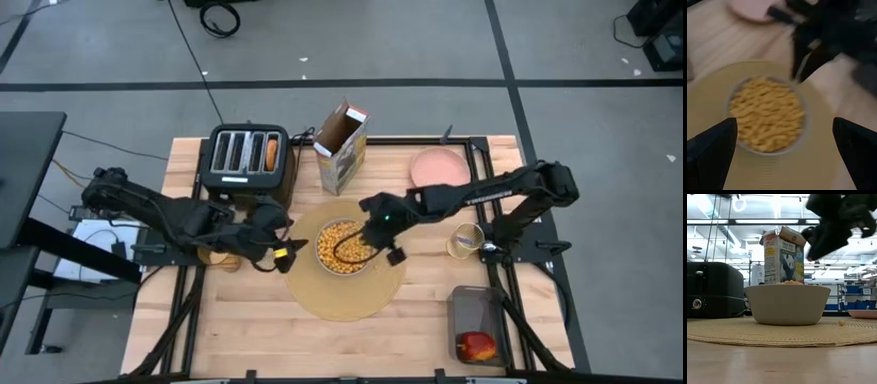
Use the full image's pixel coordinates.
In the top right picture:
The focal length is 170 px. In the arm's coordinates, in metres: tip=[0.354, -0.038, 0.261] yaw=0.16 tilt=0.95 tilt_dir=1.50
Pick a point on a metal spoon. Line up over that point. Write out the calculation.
Metal spoon: pixel (800, 64)
Going straight down, the gripper lands at: (736, 178)
Gap right in the picture: about 0.065 m
Gap up in the picture: about 0.151 m
Picture right, in the arm's axes = (cos(yaw), sin(yaw)) = (cos(0.16), sin(0.16)) = (0.987, 0.159)
Picture up, in the arm's axes = (-sin(yaw), cos(yaw)) = (-0.159, 0.987)
Move = gap right * picture right + gap up * picture up = 0.065 * (0.987, 0.159) + 0.151 * (-0.159, 0.987) = (0.040, 0.159) m
New position = tip + move = (0.354, -0.038) + (0.040, 0.159) = (0.394, 0.121) m
Distance to move = sqrt(0.040^2 + 0.159^2) = 0.164 m
Lined up before the move (within 0.02 m)? 0.164 >= 0.02, so no
